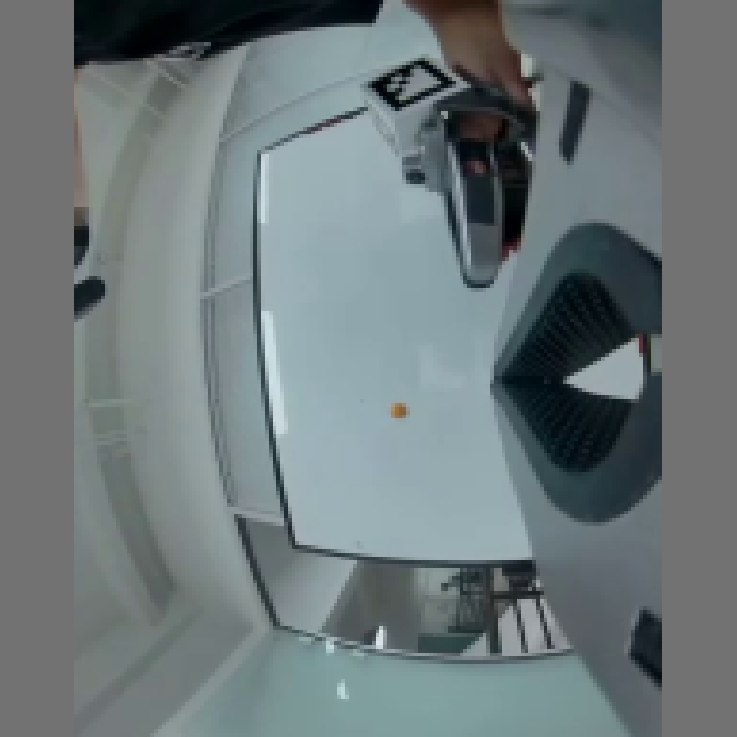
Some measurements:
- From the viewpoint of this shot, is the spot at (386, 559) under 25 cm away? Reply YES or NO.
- NO
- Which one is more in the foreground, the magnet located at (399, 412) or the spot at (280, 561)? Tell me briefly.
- Should be the magnet located at (399, 412).
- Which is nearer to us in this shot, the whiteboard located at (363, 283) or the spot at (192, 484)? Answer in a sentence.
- That's the whiteboard located at (363, 283).
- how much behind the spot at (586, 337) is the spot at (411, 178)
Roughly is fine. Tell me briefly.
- 14 cm farther.
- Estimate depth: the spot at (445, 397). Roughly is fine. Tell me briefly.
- Close to 48 cm.
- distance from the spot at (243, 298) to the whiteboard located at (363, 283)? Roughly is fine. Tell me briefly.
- About 79 cm.
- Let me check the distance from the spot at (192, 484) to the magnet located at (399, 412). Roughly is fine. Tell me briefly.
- roughly 141 cm
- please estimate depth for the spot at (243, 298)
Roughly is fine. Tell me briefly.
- Somewhere near 106 cm.
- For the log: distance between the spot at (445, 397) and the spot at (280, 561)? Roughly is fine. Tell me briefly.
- Roughly 177 cm.
